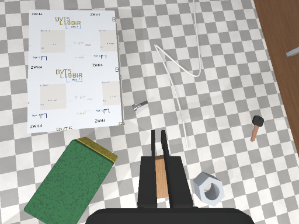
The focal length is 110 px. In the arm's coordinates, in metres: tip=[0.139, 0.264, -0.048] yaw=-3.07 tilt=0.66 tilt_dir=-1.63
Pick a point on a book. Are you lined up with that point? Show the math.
Book: at (73, 70)
Where the gripper would land if lowered vertically: (154, 132)
Gap right in the image ≈ -0.123 m
Gap up in the image ≈ 0.094 m
Image right, in the arm's axes = (cos(yaw), sin(yaw)) = (cos(-3.07), sin(-3.07)) = (-0.997, -0.072)
Image up, in the arm's axes = (-sin(yaw), cos(yaw)) = (0.072, -0.997)
Move = gap right × image right + gap up × image up = -0.123 × (-0.997, -0.072) + 0.094 × (0.072, -0.997) = (0.129, -0.085) m
Target = tip + move = (0.139, 0.264) + (0.129, -0.085) = (0.268, 0.179) m
Distance to move = √(0.129² + (-0.085)²) = 0.154 m
Lined up (within 0.02 m)? 0.154 ≥ 0.02, so no
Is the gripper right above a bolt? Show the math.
Bolt: at (139, 105)
Where the gripper would land if lowered vertically: (154, 132)
Gap right in the image ≈ -0.027 m
Gap up in the image ≈ 0.047 m
Image right, in the arm's axes = (cos(yaw), sin(yaw)) = (cos(-3.07), sin(-3.07)) = (-0.997, -0.072)
Image up, in the arm's axes = (-sin(yaw), cos(yaw)) = (0.072, -0.997)
Move = gap right × image right + gap up × image up = -0.027 × (-0.997, -0.072) + 0.047 × (0.072, -0.997) = (0.030, -0.045) m
Target = tip + move = (0.139, 0.264) + (0.030, -0.045) = (0.169, 0.219) m
Distance to move = √(0.030² + (-0.045)²) = 0.054 m
Lined up (within 0.02 m)? 0.054 ≥ 0.02, so no
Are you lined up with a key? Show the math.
Key: at (256, 126)
Where the gripper would land if lowered vertically: (154, 132)
Gap right in the image ≈ 0.194 m
Gap up in the image ≈ 0.010 m
Image right, in the arm's axes = (cos(yaw), sin(yaw)) = (cos(-3.07), sin(-3.07)) = (-0.997, -0.072)
Image up, in the arm's axes = (-sin(yaw), cos(yaw)) = (0.072, -0.997)
Move = gap right × image right + gap up × image up = 0.194 × (-0.997, -0.072) + 0.010 × (0.072, -0.997) = (-0.193, -0.024) m
Target = tip + move = (0.139, 0.264) + (-0.193, -0.024) = (-0.054, 0.240) m
Distance to move = √((-0.193)² + (-0.024)²) = 0.194 m
Lined up (within 0.02 m)? 0.194 ≥ 0.02, so no
